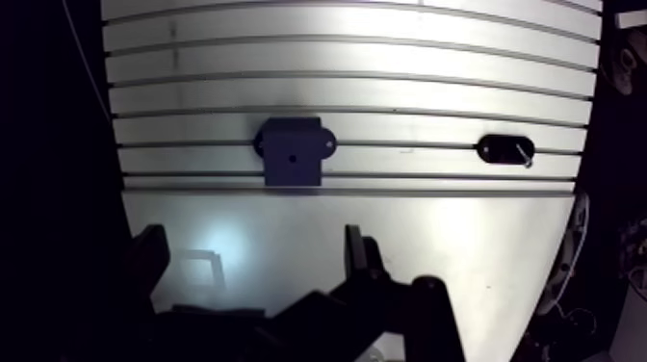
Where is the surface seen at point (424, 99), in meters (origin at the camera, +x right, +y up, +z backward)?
(0.149, 0.130, -0.502)

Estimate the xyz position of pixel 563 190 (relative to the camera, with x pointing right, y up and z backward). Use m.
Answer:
(0.441, 0.002, -0.562)

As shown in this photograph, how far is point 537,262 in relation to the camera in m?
0.610

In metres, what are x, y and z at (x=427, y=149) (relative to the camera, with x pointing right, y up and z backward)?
(0.160, 0.062, -0.534)

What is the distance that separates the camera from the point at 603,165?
5.036 feet

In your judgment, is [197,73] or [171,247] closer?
[197,73]

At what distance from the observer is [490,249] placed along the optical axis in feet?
1.961

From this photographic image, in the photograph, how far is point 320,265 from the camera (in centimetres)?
61.4

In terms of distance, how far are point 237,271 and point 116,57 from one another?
1.327ft

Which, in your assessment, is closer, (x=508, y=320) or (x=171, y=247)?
(x=171, y=247)

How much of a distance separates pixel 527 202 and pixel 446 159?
0.576 ft

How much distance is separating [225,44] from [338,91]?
171mm

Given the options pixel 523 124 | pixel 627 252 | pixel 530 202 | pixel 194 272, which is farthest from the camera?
pixel 627 252

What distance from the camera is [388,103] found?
50.5 centimetres

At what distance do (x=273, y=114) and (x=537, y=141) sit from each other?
1.387 feet

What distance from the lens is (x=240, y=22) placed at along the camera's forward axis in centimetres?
45.7

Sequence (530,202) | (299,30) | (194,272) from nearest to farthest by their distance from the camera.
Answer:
(299,30) < (530,202) < (194,272)

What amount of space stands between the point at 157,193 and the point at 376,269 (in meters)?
0.505

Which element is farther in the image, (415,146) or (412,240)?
(412,240)

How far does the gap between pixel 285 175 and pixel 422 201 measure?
222 mm

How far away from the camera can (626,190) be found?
1589mm

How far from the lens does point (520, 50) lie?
466 mm

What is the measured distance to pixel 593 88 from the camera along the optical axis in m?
0.481
